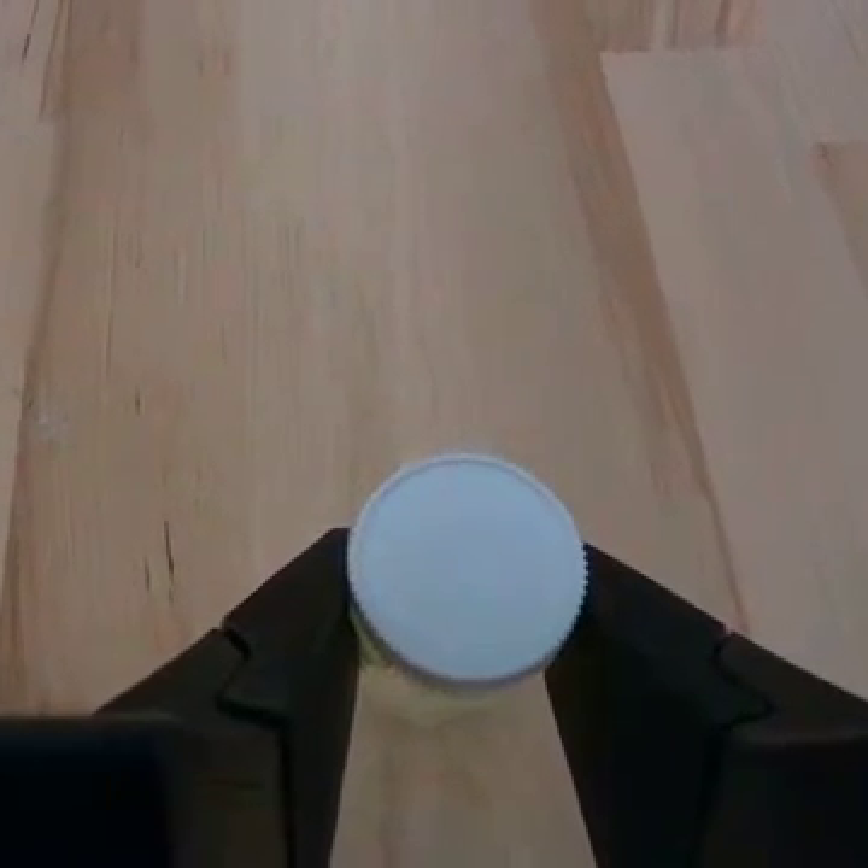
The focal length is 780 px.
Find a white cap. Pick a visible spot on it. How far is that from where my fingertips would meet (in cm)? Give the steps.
Where the fingertips would meet: pixel (459, 578), depth: about 11.0 cm
White cap: pixel (464, 541), depth: about 8.5 cm
Forward = object depth - fingertip depth = 8.5 - 11.0 = -2.5 cm
Right of the fingertips: about -0.2 cm
Down from the fingertips: about -0.8 cm
Distance = sqrt(forward^2 + right^2 + down^2) = sqrt((-2.5)^2 + (-0.2)^2 + (-0.8)^2) = 2.6 cm
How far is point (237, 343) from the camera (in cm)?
16.6
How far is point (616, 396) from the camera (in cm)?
16.3
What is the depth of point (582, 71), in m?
0.200
